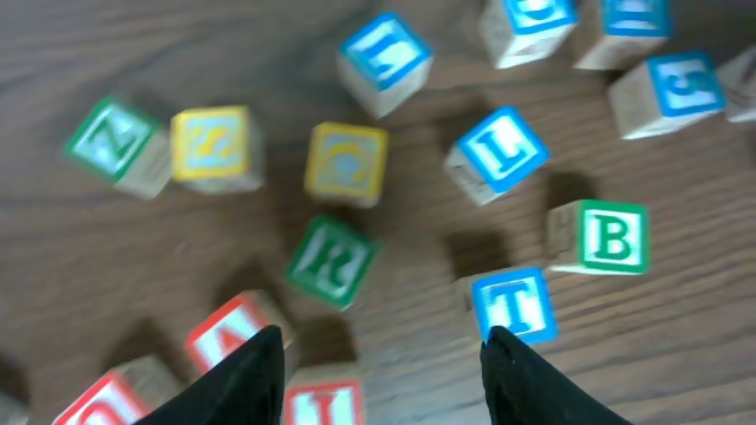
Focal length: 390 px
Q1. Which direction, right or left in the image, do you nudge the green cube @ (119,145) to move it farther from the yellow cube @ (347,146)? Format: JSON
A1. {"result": "left"}

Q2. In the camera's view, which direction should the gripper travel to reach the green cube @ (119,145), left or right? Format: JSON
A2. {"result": "left"}

